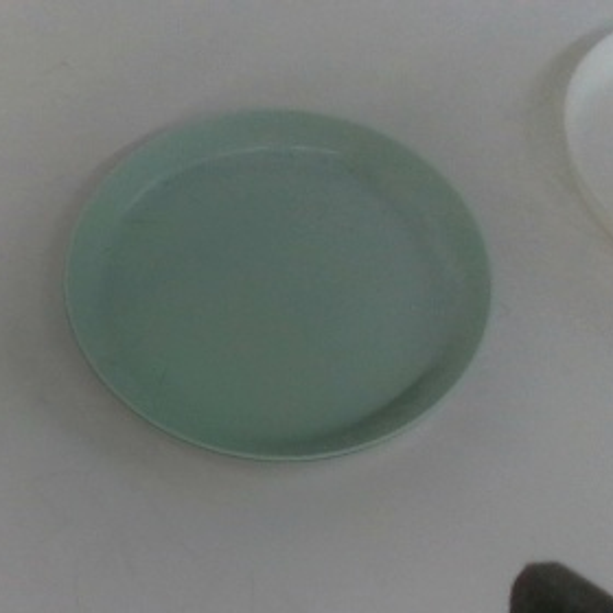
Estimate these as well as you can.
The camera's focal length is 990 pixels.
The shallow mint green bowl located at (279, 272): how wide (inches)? 8
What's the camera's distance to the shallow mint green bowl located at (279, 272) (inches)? 18
